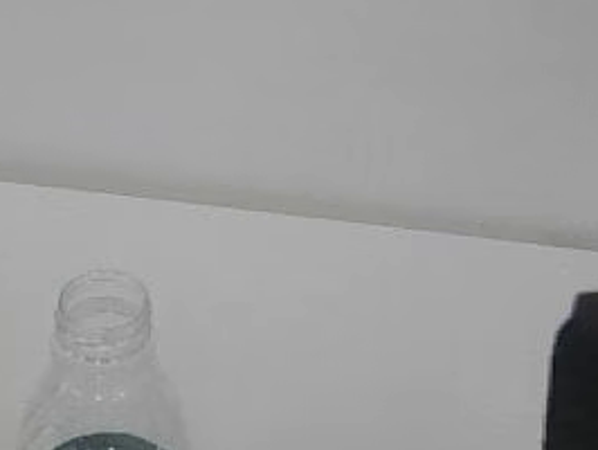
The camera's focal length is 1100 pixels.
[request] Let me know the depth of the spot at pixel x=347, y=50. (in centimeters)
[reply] 59.5 cm
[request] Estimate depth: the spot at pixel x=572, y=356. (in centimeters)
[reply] 11.5 cm
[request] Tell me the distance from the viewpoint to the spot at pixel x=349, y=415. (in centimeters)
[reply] 54.5 cm
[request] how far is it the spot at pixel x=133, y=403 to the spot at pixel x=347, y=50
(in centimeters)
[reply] 29.2 cm
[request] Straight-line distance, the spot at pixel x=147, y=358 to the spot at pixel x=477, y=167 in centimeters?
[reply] 32.9 cm
